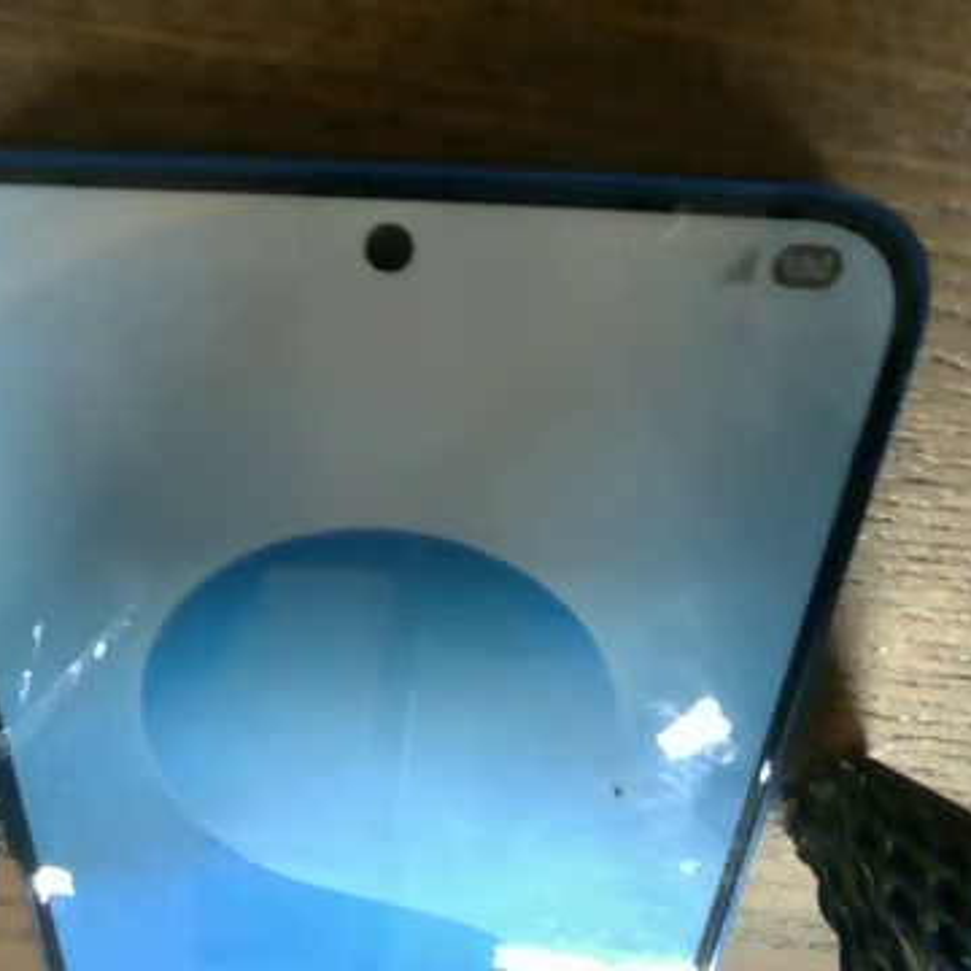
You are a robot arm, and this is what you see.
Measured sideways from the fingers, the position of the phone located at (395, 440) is 0.1 cm left.
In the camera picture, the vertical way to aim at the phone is up.
